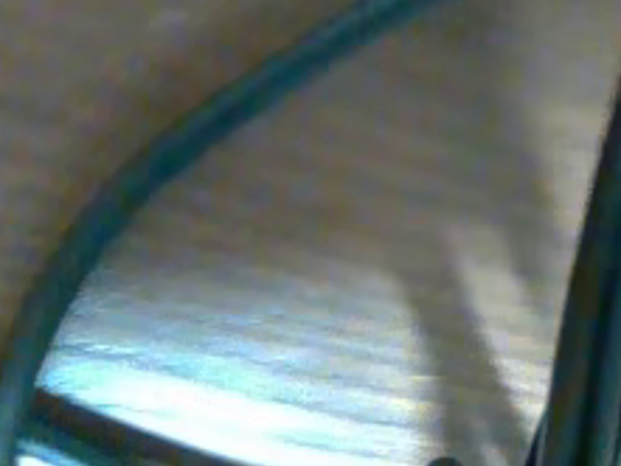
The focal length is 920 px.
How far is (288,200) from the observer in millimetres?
118

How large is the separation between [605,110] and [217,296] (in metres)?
0.058

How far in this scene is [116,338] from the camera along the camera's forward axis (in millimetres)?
118

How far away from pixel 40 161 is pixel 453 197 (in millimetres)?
50

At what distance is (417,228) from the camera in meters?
0.123

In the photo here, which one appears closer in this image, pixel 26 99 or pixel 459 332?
pixel 26 99

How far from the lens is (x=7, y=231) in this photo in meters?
0.112

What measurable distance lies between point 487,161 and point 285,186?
0.028 meters

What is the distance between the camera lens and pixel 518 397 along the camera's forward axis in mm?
134

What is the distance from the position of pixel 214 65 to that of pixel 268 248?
2.4 cm

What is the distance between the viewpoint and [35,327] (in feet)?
0.375

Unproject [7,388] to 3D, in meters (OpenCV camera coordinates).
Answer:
(-0.034, 0.018, 0.115)

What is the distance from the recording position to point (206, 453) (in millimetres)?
125

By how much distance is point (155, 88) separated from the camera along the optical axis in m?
0.111

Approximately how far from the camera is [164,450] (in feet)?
0.404

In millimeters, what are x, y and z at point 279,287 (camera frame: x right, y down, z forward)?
(-3, 7, 121)

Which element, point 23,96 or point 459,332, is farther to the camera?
point 459,332

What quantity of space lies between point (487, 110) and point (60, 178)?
5.3 centimetres

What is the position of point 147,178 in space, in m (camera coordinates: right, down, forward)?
(-0.018, -0.007, 0.113)

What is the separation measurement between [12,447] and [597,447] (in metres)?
0.070
